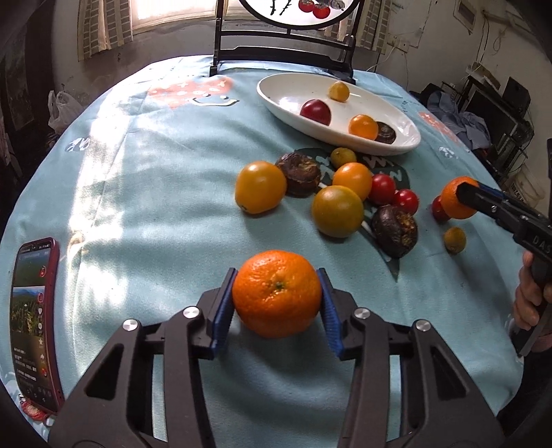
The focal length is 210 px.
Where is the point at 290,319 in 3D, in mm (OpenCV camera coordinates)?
(7, 46, 89)

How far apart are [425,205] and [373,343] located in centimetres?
21.1

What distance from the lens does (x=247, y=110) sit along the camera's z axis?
0.883 ft

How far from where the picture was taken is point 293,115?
7.99 inches

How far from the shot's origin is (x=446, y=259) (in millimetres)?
159

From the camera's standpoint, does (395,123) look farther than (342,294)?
Yes

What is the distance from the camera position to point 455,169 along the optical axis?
26.4cm

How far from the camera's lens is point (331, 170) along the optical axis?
0.20m

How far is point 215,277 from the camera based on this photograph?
0.13m

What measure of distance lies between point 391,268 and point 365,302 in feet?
0.13

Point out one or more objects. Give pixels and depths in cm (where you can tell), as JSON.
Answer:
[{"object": "tangerine", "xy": [276, 293], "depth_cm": 8.9}, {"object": "phone", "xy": [35, 324]}]

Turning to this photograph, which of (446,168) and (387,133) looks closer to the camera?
(387,133)

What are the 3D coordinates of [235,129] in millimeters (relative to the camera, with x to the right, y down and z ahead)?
(-47, -105, 230)

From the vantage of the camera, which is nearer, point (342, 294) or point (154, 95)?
point (342, 294)

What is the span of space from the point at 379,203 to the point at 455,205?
0.08m

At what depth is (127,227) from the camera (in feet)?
0.46

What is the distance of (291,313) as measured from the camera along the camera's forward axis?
0.09 meters
